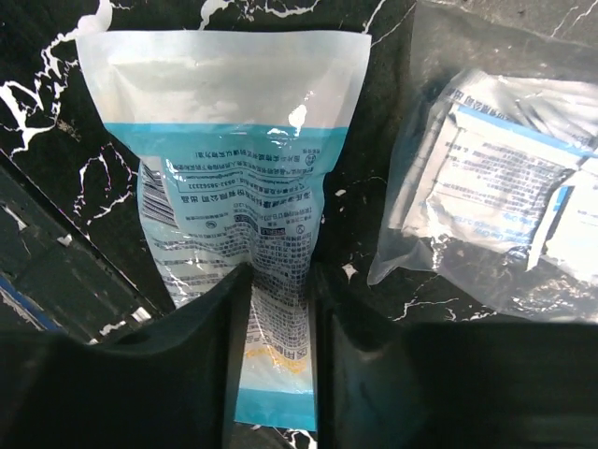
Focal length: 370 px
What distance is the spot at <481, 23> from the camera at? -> about 4.1 inches
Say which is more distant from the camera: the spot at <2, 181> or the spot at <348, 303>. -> the spot at <2, 181>
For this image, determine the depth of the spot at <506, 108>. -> about 4.1 inches
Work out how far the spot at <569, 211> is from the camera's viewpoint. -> about 4.3 inches
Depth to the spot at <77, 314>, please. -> about 8.0 inches
